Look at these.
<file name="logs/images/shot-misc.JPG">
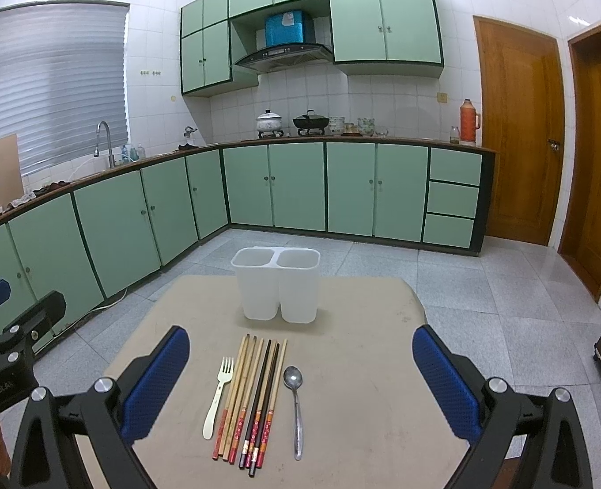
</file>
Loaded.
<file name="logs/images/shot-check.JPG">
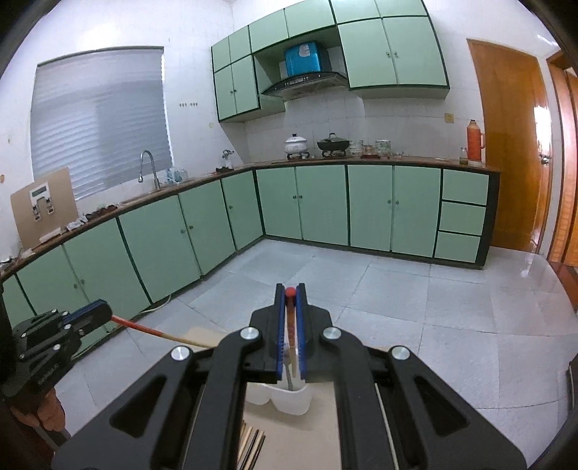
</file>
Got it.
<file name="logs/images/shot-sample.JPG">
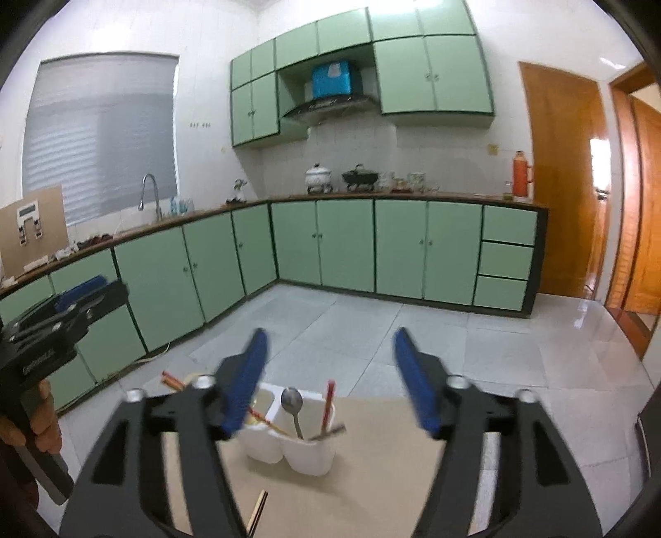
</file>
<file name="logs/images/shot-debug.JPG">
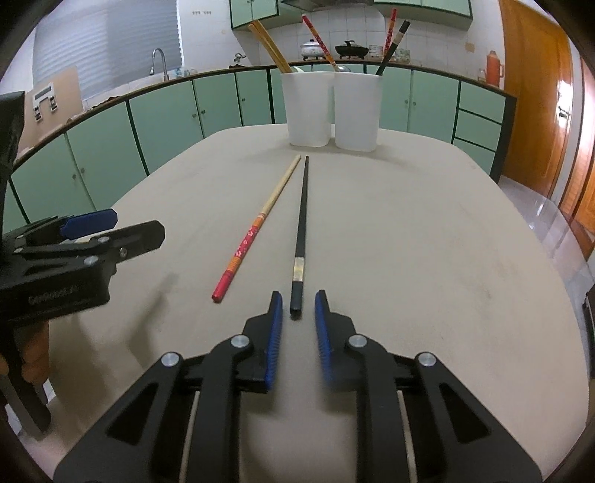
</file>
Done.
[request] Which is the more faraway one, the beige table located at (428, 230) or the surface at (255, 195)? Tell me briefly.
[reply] The surface at (255, 195) is farther.
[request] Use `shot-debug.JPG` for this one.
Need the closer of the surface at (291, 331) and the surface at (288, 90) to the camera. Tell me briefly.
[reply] Closer: the surface at (291, 331)
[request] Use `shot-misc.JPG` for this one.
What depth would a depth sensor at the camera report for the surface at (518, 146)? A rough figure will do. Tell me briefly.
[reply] The camera is 1.6 m from the surface at (518, 146).
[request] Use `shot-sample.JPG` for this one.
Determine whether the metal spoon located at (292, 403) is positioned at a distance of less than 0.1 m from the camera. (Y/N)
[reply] N
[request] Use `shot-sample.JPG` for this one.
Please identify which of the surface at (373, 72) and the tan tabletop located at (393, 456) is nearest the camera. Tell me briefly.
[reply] Should be the tan tabletop located at (393, 456).
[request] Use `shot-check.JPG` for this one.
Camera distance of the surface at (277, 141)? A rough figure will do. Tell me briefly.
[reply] Close to 2.4 m.
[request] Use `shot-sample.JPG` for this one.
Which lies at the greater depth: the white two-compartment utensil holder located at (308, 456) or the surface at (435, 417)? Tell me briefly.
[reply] The white two-compartment utensil holder located at (308, 456) is farther.
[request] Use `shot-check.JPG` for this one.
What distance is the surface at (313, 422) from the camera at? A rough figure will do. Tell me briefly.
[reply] I'd say 0.3 m.
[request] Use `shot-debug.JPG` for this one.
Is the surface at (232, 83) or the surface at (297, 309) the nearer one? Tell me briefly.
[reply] Closer: the surface at (297, 309)
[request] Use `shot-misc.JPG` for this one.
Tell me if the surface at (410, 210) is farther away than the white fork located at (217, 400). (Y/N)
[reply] Y
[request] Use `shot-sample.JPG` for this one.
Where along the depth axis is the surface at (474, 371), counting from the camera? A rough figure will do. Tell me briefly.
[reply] Its depth is about 1.1 m.
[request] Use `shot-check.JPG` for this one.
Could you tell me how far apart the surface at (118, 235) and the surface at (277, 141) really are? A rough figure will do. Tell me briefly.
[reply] Roughly 1.9 m.
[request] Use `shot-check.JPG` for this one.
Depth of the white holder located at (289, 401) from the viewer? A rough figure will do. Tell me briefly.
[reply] Depth: 0.3 m.
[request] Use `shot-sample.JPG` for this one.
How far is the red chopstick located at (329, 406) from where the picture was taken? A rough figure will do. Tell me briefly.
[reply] Depth: 0.2 m.
